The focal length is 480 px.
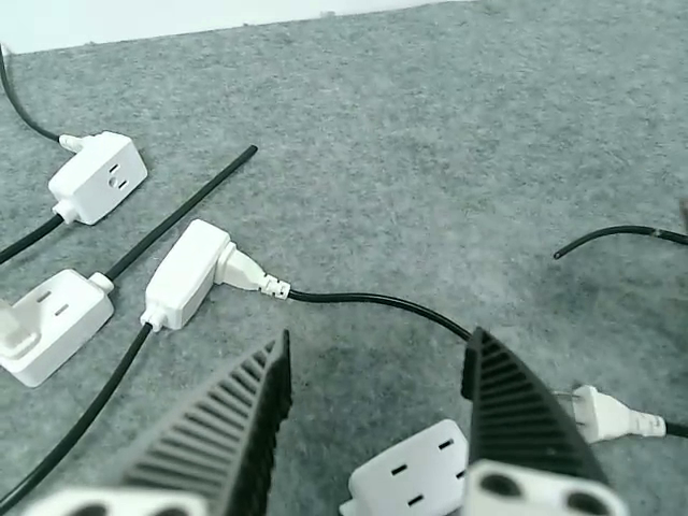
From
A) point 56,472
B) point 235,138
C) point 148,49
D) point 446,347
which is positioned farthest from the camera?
point 148,49

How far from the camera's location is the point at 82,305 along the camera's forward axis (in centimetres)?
22.2

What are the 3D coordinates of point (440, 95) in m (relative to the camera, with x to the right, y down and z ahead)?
(0.076, -0.127, 0.375)

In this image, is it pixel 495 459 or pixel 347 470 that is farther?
pixel 347 470

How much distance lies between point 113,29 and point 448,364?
358 mm

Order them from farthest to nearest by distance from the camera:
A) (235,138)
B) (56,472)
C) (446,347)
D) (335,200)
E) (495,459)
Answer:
(235,138), (335,200), (446,347), (56,472), (495,459)

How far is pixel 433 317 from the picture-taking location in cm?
25.0

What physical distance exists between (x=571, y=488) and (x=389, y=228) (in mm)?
222

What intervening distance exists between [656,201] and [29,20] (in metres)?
0.460

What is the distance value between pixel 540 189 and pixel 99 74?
0.325 meters

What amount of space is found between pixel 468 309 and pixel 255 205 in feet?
0.450

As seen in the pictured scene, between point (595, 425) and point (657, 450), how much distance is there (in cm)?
3.4

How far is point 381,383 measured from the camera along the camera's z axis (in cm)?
22.9

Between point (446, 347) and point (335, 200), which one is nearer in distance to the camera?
point (446, 347)

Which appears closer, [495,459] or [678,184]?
[495,459]

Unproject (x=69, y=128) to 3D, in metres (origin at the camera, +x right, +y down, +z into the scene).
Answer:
(-0.180, -0.087, 0.321)

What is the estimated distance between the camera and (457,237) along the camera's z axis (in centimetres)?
28.9

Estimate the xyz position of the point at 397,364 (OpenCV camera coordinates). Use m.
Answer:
(0.027, 0.051, 0.235)

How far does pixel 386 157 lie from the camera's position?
327mm

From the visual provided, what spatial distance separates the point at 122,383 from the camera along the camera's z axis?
219 mm

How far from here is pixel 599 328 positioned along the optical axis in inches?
10.09

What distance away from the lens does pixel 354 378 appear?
0.230 meters

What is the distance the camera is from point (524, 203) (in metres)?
0.310
